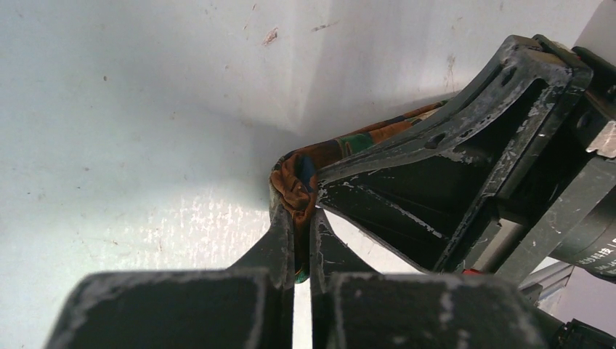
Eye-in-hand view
Query: What's the camera-distance offset of the surface at <256, 135> beyond the surface at <72, 54>?
Result: 0.051 m
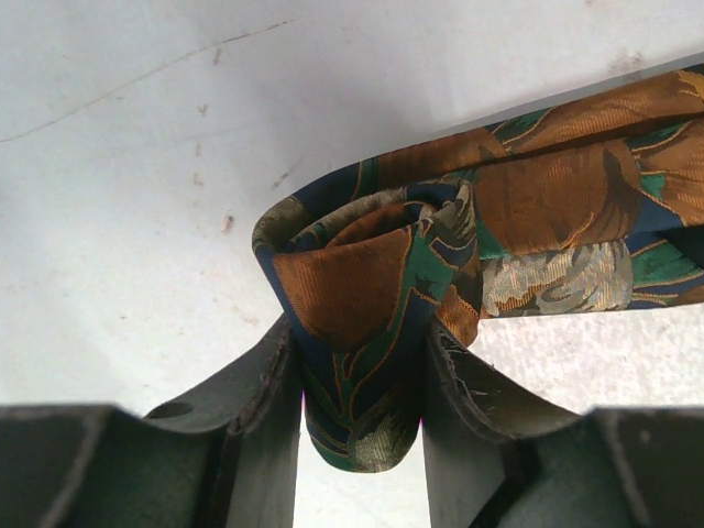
Query: What's the camera-distance offset of the surface at <403, 308> beyond the surface at <653, 428>?
Result: 0.076 m
